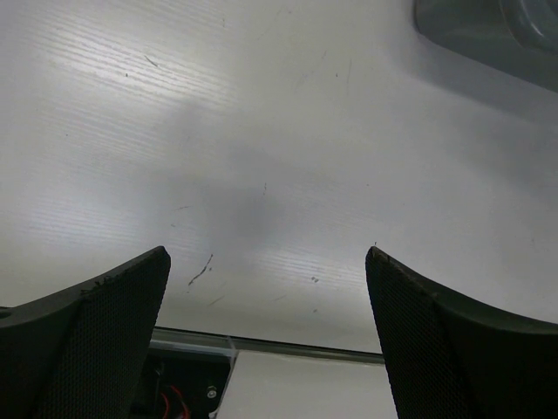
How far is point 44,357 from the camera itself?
7.0 centimetres

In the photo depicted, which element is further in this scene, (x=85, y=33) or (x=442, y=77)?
(x=442, y=77)

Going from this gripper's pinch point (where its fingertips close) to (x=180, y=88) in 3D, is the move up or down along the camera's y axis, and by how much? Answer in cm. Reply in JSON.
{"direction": "up", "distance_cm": 12.2}

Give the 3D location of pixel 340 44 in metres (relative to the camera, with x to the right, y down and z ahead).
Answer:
(0.056, -0.154, 0.313)

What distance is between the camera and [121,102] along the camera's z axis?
0.925 feet

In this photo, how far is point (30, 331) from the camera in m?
0.066

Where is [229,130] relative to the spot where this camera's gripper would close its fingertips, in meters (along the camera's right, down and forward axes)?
(-0.039, -0.091, 0.161)

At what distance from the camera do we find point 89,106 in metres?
0.277

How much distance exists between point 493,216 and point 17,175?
0.500m

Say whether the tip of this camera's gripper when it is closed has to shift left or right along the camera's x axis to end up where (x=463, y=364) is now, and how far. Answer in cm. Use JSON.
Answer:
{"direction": "right", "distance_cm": 4.4}

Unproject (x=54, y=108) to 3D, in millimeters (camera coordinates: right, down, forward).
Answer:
(-180, -83, 272)

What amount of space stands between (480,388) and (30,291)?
0.360 meters

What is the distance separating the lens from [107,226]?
307mm

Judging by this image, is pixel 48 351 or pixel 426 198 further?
pixel 426 198

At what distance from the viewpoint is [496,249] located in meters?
0.434

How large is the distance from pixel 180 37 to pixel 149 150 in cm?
9.7

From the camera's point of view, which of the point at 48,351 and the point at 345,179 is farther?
the point at 345,179

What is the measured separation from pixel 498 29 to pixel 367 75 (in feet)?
0.369

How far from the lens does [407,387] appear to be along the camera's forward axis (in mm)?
99

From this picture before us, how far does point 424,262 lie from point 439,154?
5.08 inches

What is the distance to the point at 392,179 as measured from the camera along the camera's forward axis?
1.201ft

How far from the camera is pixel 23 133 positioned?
27.1 centimetres

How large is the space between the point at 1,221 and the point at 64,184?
0.060 m

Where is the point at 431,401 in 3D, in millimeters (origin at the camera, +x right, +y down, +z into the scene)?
(38, 47, 84)

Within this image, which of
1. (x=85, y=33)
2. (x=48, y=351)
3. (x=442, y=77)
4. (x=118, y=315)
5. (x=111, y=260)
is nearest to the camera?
(x=48, y=351)

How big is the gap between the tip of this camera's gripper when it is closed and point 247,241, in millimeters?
198

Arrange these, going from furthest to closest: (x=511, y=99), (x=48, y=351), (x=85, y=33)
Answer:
1. (x=511, y=99)
2. (x=85, y=33)
3. (x=48, y=351)
